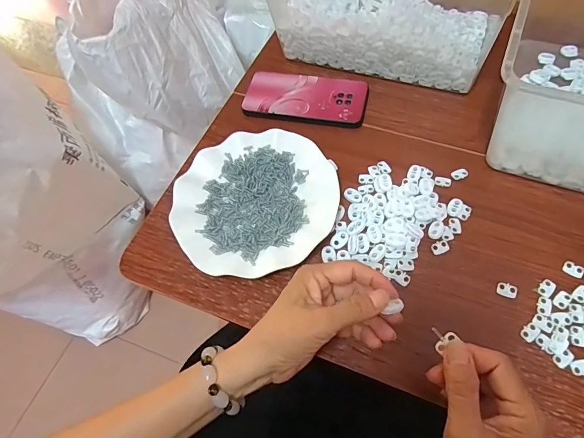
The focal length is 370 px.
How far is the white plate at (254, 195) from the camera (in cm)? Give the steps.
Edges: (172, 201), (340, 201)
True span across the line of sight ≈ 19.3 cm
Span in the image = 340 − 172 = 168 px
Distance = focal length × true span ÷ span in the image = 370 × 19.3 ÷ 168 = 42.5 cm
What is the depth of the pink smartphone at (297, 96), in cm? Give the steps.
Edges: (246, 91), (366, 105)
True span across the line of sight ≈ 16.6 cm
Span in the image = √((366 − 246)² + (105 − 91)²) = 121 px
Distance = focal length × true span ÷ span in the image = 370 × 16.6 ÷ 121 = 50.8 cm
